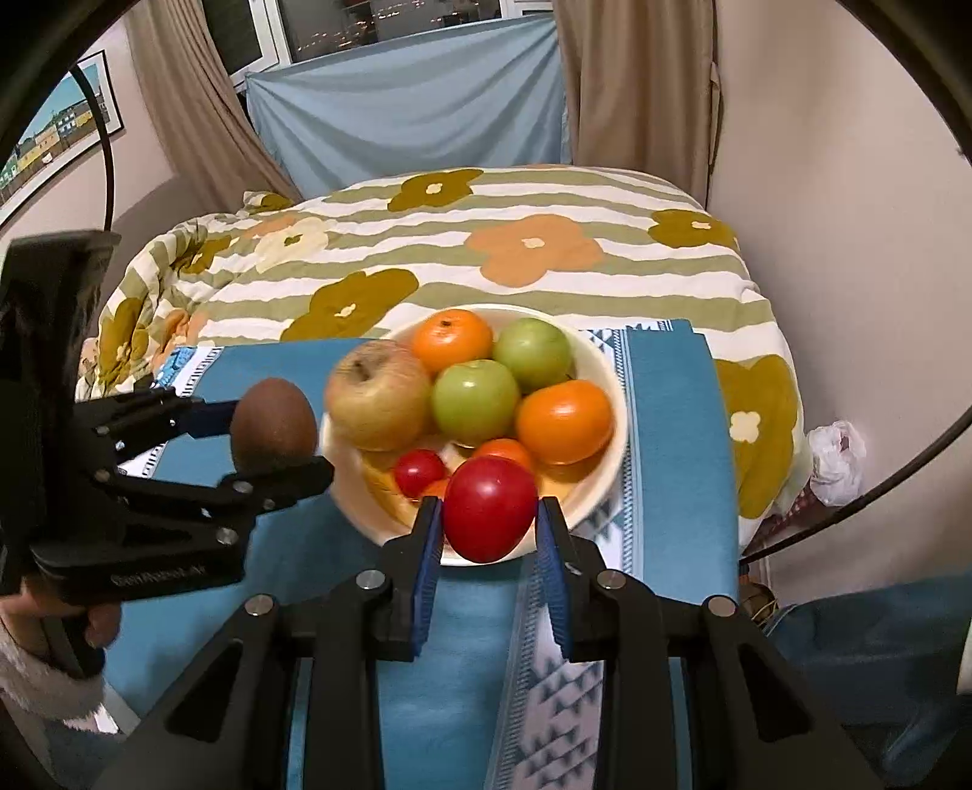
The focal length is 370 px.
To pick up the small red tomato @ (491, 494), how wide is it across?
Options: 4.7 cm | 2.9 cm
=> 2.9 cm
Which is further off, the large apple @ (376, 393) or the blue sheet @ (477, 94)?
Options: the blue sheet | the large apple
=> the blue sheet
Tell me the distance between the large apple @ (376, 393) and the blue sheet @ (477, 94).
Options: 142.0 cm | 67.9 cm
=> 142.0 cm
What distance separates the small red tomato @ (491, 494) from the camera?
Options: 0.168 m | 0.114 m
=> 0.114 m
